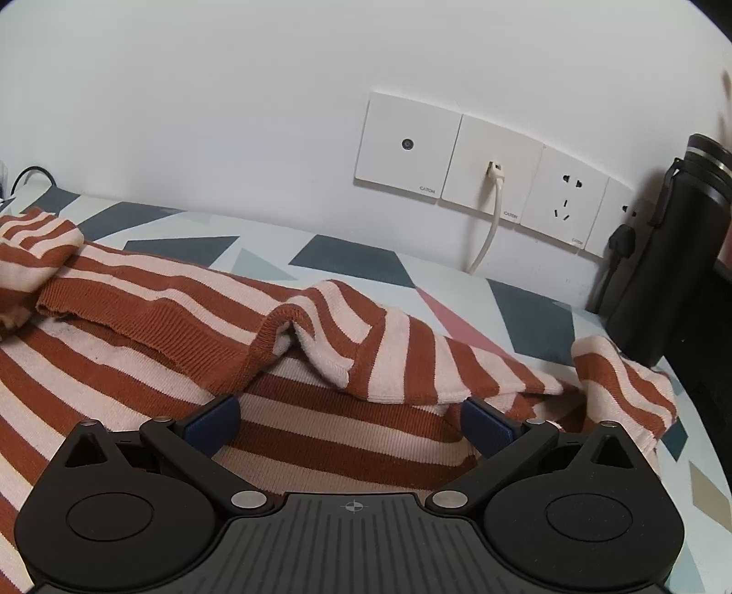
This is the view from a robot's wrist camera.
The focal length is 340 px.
pixel [379, 141] vs pixel [323, 405] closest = pixel [323, 405]
d(pixel [61, 304], pixel [601, 231]) = 488 mm
distance camera to pixel [75, 381] = 137 mm
3D distance between pixel [249, 61] and pixel [323, 405] = 330 mm
measured depth of pixel [521, 378] = 182 mm
